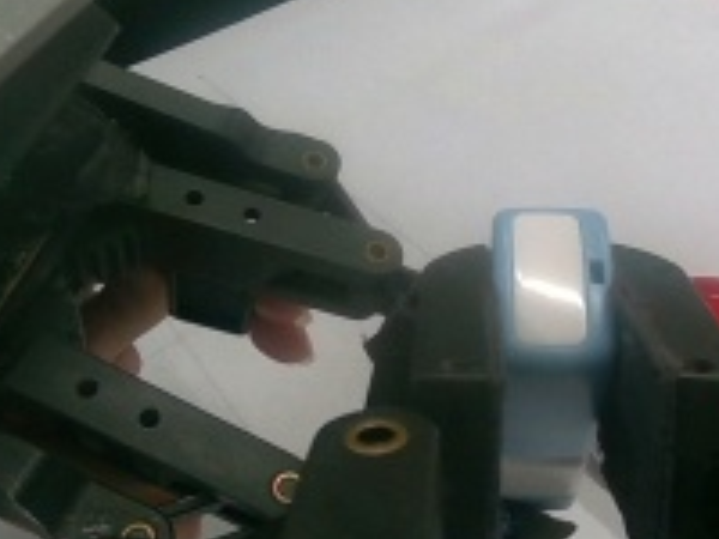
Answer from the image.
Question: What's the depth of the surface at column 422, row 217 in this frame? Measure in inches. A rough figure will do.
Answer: 13 inches

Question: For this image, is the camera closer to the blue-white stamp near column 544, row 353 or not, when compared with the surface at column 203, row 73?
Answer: yes

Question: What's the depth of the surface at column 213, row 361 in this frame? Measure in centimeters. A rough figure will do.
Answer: 29 centimeters

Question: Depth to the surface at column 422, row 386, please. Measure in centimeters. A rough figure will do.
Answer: 7 centimeters

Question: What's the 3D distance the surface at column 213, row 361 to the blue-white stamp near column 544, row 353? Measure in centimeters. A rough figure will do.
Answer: 22 centimeters

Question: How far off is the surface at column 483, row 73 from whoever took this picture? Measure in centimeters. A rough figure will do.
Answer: 40 centimeters

